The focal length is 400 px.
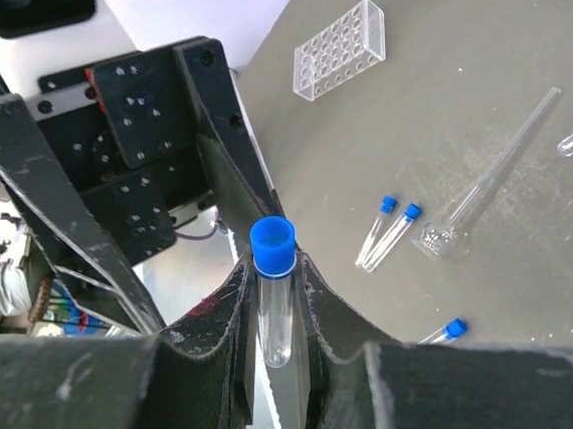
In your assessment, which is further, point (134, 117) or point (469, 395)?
point (134, 117)

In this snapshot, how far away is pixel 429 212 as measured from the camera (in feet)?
1.261

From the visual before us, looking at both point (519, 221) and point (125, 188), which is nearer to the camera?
point (125, 188)

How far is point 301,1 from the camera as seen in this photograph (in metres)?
0.659

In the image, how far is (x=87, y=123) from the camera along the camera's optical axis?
18.0 centimetres

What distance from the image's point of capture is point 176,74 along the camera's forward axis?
0.187 m

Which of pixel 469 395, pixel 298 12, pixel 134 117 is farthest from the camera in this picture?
pixel 298 12

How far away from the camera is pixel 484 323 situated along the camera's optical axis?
32.3 centimetres

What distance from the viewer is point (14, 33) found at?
0.160 m

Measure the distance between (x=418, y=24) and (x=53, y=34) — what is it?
40.0 centimetres

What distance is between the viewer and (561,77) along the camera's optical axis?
316 millimetres

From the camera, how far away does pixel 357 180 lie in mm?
468

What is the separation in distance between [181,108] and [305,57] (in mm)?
414

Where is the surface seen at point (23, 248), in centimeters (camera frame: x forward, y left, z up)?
(262.4, 176.1, -22.9)

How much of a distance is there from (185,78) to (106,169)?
5.8 centimetres

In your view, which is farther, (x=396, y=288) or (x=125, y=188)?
(x=396, y=288)

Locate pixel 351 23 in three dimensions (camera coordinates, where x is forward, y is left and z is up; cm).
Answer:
(49.3, -8.2, 24.2)

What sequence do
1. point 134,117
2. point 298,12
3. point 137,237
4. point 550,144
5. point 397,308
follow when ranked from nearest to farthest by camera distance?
point 134,117 → point 137,237 → point 550,144 → point 397,308 → point 298,12

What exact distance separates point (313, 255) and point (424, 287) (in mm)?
161

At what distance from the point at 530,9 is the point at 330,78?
0.243 metres

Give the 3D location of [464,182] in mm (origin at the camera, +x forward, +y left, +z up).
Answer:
(362, -165, 30)

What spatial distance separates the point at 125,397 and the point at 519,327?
1.118 ft

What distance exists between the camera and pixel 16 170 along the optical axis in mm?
146
